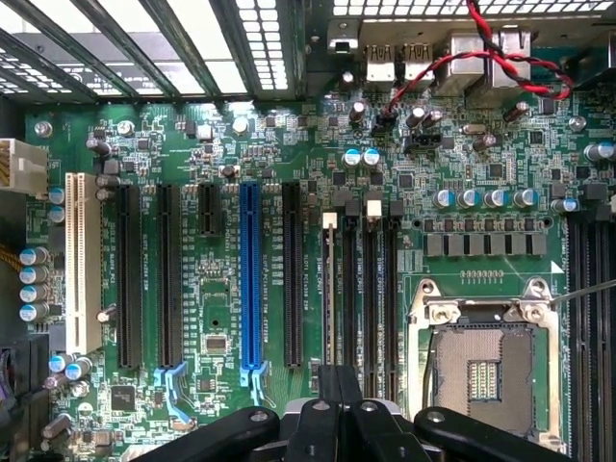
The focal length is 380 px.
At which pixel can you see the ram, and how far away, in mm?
(330, 289), 186 mm

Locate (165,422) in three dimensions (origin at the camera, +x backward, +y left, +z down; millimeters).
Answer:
(-190, 72, 95)

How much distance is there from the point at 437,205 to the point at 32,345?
0.209m

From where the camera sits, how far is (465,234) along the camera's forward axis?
0.188m

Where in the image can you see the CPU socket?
(486, 365)

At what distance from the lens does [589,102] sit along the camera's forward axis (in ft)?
0.627

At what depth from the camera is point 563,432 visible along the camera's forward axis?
0.190 meters

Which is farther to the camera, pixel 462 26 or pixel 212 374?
pixel 212 374

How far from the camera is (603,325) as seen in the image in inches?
7.37

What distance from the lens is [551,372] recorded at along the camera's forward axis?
0.190m

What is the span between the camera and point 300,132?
0.192m

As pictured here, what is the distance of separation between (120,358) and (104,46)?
0.453 ft

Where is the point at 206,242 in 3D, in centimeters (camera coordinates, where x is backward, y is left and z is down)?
(-19.2, 5.1, 0.3)

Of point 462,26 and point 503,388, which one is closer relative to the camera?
point 462,26

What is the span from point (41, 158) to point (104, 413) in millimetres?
132

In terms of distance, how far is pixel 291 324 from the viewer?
7.26 inches

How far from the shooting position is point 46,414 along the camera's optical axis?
18.7cm

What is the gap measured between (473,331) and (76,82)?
0.222 metres
